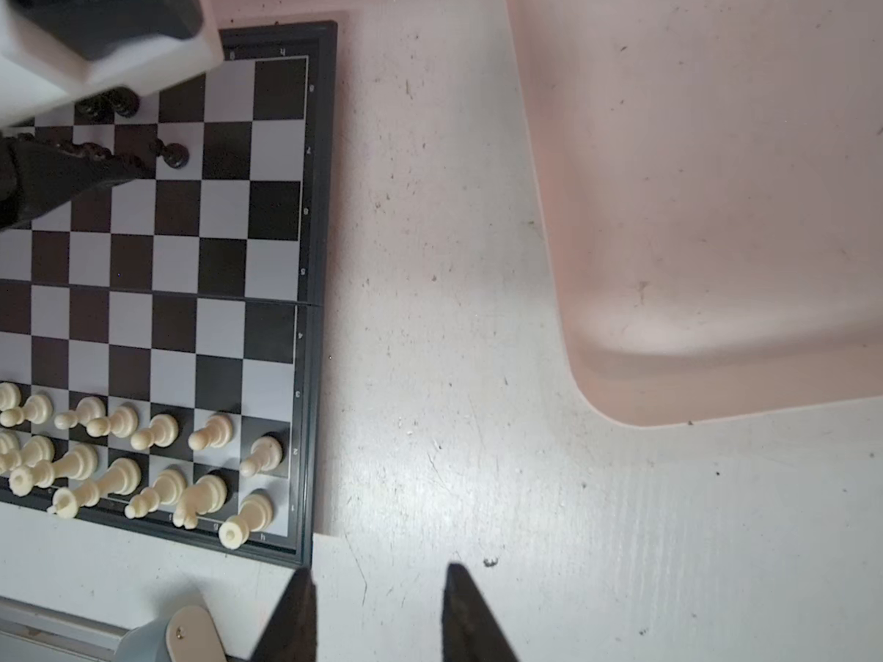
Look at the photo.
Prompt: Which side of the image would the white tray at (761, 141) move toward on its way to the board at (152, 268), the left or the right?
Response: left

Prompt: Direction in the image for moving the board at (152, 268) to the white tray at (761, 141)? Answer up or down.
Response: up

